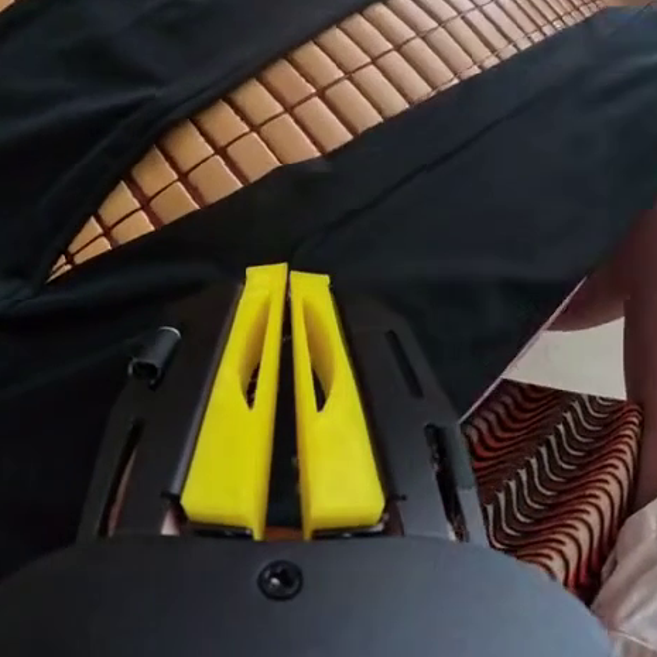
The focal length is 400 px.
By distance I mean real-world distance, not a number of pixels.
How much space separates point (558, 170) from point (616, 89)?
0.159 metres

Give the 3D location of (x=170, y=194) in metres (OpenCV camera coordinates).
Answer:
(-0.089, -0.074, 0.202)

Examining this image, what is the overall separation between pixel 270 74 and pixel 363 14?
0.099m

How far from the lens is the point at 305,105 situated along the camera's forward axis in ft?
0.732

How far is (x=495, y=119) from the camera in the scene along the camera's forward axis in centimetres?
25.4

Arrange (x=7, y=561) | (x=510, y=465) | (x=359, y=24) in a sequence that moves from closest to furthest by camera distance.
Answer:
(x=7, y=561)
(x=359, y=24)
(x=510, y=465)

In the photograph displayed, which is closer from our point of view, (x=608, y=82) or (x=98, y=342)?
(x=98, y=342)

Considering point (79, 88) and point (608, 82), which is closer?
point (79, 88)

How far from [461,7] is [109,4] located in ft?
0.935

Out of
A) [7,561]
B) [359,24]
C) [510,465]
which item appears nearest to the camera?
[7,561]

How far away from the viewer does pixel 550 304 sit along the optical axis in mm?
264

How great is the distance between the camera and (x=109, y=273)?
0.614ft

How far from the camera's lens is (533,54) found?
10.58 inches

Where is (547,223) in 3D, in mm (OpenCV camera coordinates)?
(162, -71, 261)

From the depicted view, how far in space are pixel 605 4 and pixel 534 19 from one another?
0.183 m

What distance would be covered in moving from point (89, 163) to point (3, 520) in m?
0.214

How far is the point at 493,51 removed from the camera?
0.262 meters

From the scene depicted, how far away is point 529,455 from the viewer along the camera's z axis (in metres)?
0.351

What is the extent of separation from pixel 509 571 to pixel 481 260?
8.49 inches

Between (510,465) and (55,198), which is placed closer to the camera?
(55,198)

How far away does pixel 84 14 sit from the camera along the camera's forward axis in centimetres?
18.4

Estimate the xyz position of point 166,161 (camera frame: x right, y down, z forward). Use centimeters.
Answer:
(-9.3, -9.4, 20.2)

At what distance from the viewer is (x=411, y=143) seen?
0.236m
